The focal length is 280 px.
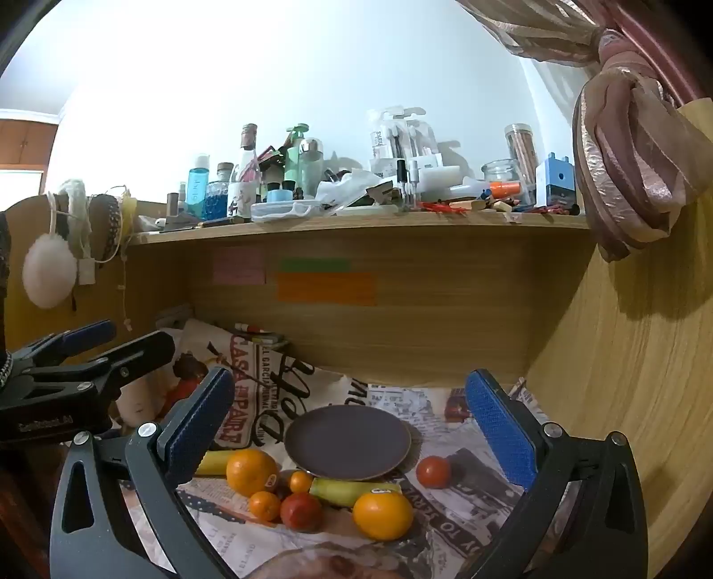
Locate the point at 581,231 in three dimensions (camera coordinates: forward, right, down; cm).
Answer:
(25.3, 29.9, -8.1)

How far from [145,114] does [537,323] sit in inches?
51.19

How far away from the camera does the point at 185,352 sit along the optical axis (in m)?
0.468

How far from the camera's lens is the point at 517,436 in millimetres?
63

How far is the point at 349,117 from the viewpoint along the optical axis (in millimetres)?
491

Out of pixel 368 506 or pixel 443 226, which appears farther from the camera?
pixel 443 226

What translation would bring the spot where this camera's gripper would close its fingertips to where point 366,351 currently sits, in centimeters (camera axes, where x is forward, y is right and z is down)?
(41.3, 3.2, 7.6)

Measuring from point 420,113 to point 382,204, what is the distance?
282mm

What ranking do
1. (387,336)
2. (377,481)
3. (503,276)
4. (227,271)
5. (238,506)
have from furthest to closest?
(227,271) → (387,336) → (503,276) → (377,481) → (238,506)

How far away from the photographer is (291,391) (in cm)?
48.8

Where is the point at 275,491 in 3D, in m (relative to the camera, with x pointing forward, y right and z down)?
(0.266, -0.091, 0.241)

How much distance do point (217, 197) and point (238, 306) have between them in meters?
0.283

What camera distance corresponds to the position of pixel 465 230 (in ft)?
1.002

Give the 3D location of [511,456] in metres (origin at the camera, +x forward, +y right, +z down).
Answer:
(0.064, 0.051, 0.050)

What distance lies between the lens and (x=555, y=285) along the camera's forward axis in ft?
1.174

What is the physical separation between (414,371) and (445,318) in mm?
125

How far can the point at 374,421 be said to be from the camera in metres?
0.440

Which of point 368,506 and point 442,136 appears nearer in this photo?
point 368,506

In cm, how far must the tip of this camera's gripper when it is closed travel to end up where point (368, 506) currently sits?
18.9

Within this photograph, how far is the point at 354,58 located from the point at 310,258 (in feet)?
1.603

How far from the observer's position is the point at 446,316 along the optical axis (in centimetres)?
49.4

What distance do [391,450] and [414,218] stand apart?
1.064 feet

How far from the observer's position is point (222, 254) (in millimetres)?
583

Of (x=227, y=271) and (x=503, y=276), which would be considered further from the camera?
(x=227, y=271)

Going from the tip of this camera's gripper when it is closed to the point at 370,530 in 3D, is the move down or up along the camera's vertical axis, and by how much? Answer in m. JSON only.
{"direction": "down", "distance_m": 0.194}

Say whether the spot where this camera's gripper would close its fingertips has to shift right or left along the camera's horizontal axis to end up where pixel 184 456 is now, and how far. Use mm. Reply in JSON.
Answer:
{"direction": "left", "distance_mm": 50}

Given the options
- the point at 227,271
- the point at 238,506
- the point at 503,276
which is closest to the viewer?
the point at 238,506
